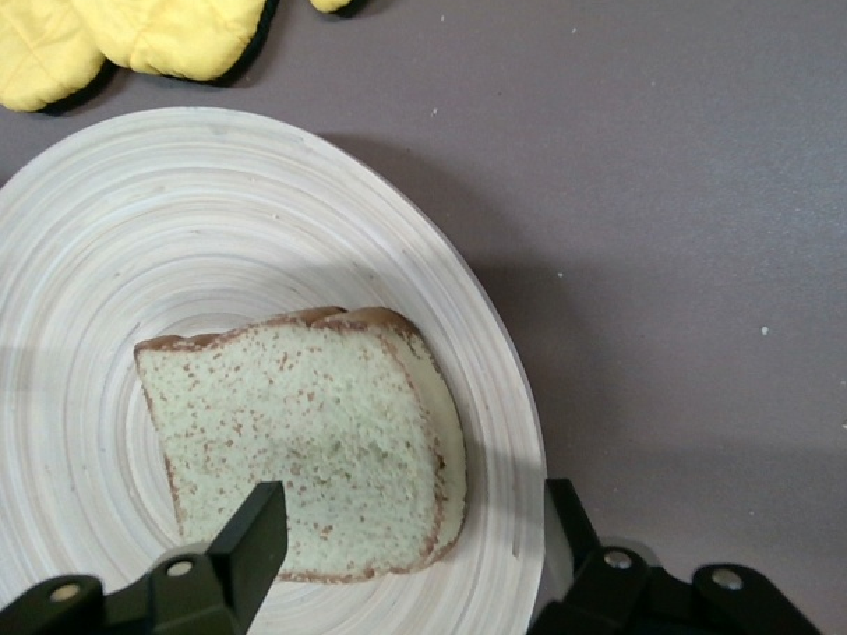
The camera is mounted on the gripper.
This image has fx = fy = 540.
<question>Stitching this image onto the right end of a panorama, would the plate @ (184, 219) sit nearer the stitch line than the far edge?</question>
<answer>yes</answer>
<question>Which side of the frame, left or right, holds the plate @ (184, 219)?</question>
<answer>left</answer>
